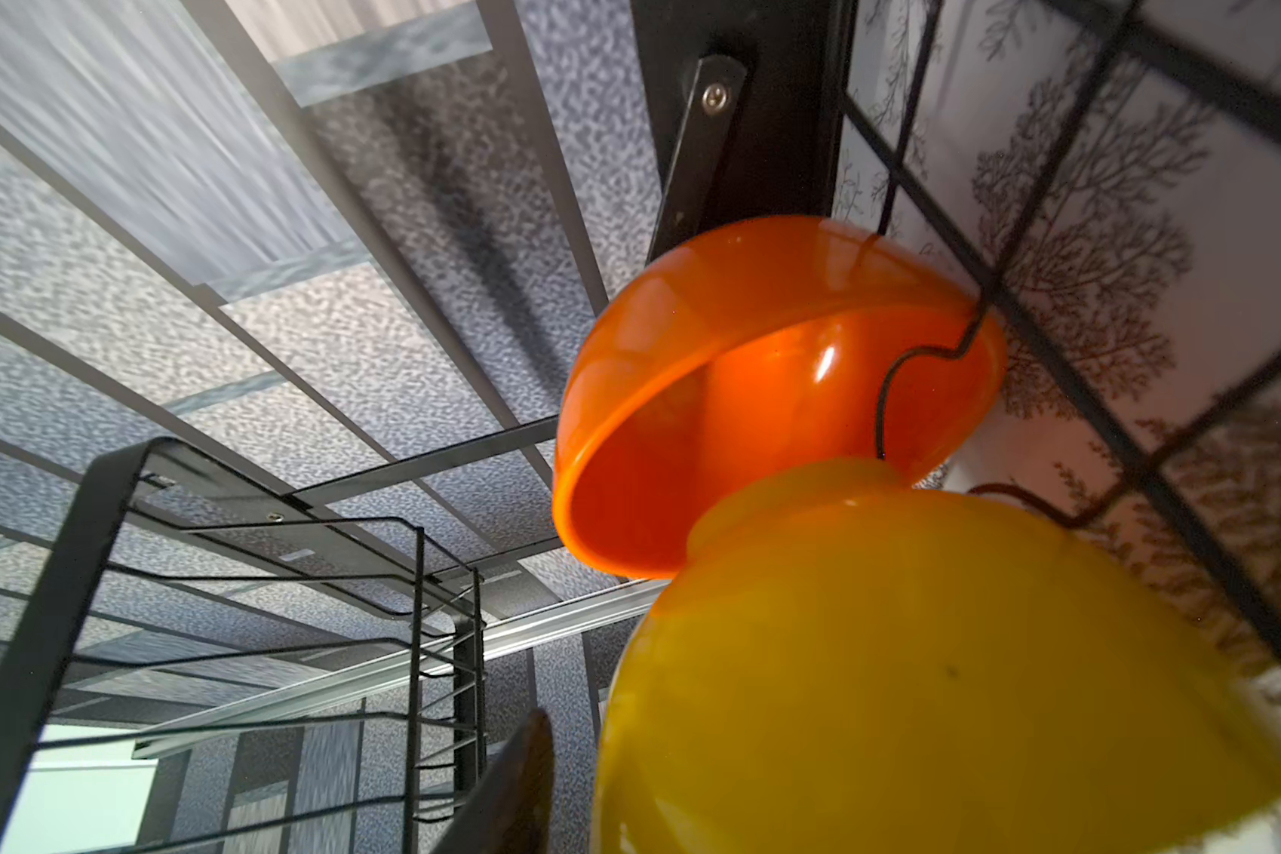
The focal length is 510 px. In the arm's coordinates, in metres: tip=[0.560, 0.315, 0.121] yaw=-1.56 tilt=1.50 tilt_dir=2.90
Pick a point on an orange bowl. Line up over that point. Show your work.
Orange bowl: at (755, 292)
Going straight down, the gripper lands at: (1205, 594)
Error right in the image ≈ -0.068 m
Error up in the image ≈ -0.010 m (measured in the arm's xy plane; from this camera angle, the point appears above the landing spot)
Image right, in the arm's axes = (cos(yaw), sin(yaw)) = (cos(-1.56), sin(-1.56)) = (0.011, -1.000)
Image up, in the arm's axes = (-sin(yaw), cos(yaw)) = (1.000, 0.011)
Move = error right × image right + error up × image up = -0.068 × (0.011, -1.000) + (-0.010) × (1.000, 0.011) = (-0.011, 0.068) m
New position = tip + move = (0.560, 0.315) + (-0.011, 0.068) = (0.549, 0.383) m
Length of the move = √((-0.011)² + 0.068²) = 0.069 m
Lined up to begin with (within 0.02 m)? 0.069 ≥ 0.02, so no
